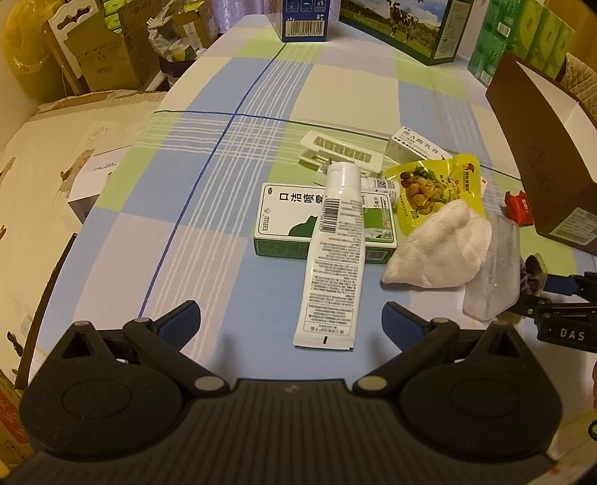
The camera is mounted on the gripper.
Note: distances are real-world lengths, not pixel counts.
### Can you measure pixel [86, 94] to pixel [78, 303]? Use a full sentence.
The distance from pixel [86, 94] to pixel [78, 303] is 1141 mm.

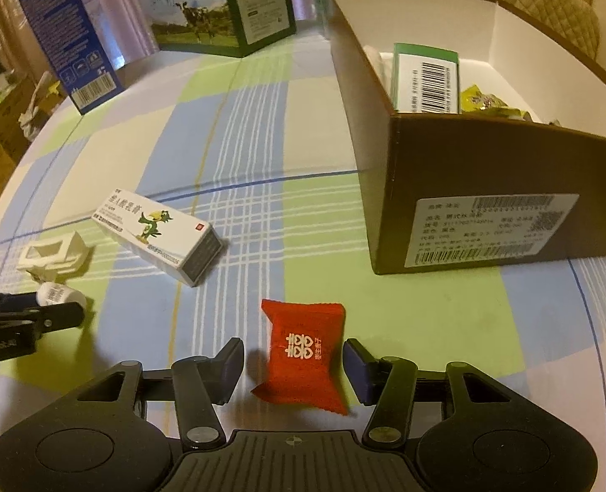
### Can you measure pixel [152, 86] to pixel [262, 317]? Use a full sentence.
The distance from pixel [152, 86] to pixel [262, 317] is 427 mm.

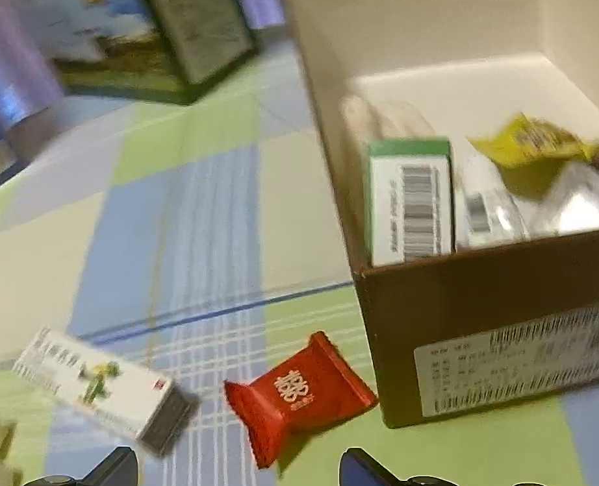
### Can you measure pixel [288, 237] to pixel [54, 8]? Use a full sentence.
The distance from pixel [288, 237] to pixel [54, 8] is 427 mm.

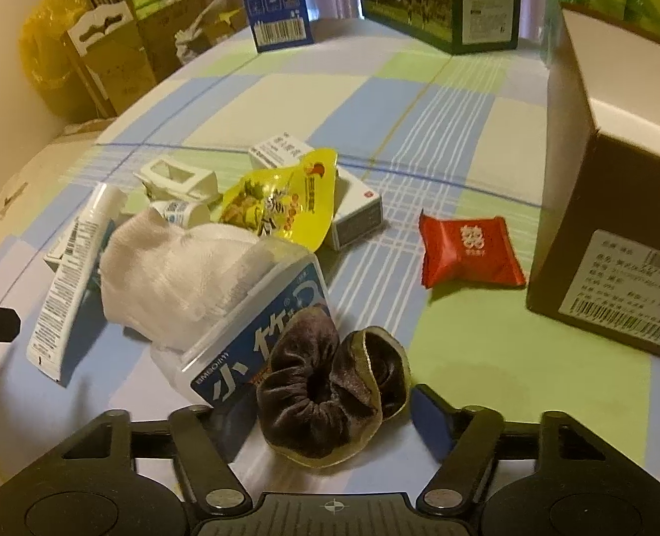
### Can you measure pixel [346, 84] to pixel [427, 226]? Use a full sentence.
The distance from pixel [346, 84] to pixel [427, 226] is 267 mm.

